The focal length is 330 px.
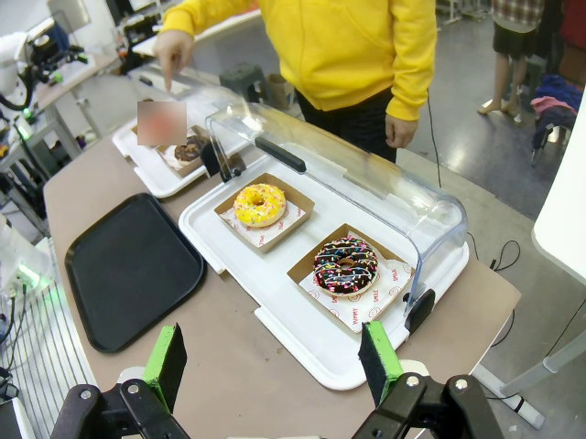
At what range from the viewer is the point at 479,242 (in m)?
1.37

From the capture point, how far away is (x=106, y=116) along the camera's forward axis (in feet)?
9.36

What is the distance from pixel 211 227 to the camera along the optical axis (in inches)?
24.51

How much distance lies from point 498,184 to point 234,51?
2.35 meters

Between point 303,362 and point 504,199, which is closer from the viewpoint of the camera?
point 303,362

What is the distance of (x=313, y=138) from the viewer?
0.45 meters

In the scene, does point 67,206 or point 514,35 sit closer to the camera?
point 67,206

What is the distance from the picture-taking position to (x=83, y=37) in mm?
3350

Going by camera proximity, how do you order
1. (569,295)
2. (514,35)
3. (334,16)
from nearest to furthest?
(334,16) → (569,295) → (514,35)

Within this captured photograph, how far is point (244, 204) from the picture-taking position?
572mm

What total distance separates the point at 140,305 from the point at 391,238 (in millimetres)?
440

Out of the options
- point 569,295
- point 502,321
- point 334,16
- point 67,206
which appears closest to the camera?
point 502,321

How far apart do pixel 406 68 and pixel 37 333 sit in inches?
43.60

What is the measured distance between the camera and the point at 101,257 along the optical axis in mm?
629

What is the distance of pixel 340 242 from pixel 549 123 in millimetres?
1686

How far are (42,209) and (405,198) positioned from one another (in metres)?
2.56

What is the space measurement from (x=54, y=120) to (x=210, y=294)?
1.72 m

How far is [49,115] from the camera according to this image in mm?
1558

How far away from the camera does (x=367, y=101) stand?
0.74 meters

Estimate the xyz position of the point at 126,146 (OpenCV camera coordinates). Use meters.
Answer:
(-0.467, -0.241, 0.873)

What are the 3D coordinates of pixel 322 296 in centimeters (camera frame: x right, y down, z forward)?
(5.0, 9.7, 47.5)

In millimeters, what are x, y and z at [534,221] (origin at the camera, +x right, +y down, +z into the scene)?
(1190, -39, 1309)
